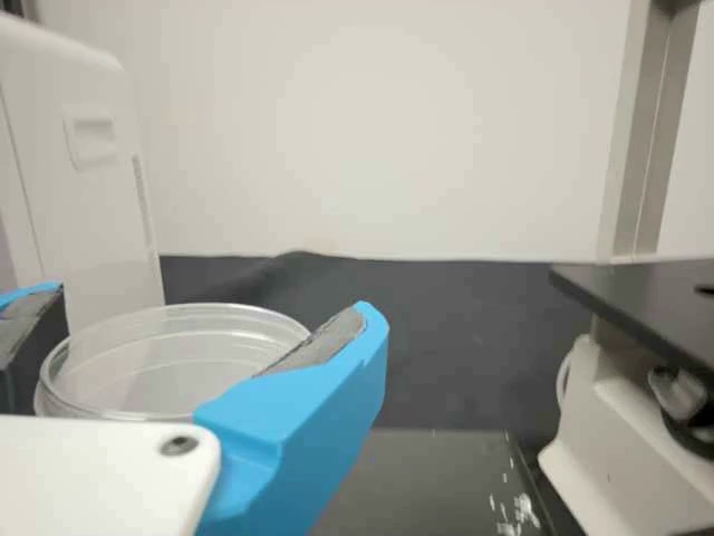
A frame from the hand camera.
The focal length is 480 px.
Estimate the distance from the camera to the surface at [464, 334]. Roughly 63.3cm from the viewpoint.
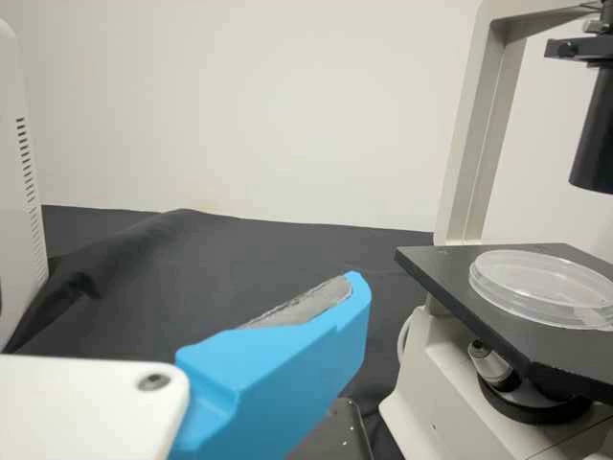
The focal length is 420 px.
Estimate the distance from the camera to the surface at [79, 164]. Roughly 90.5cm from the viewpoint.
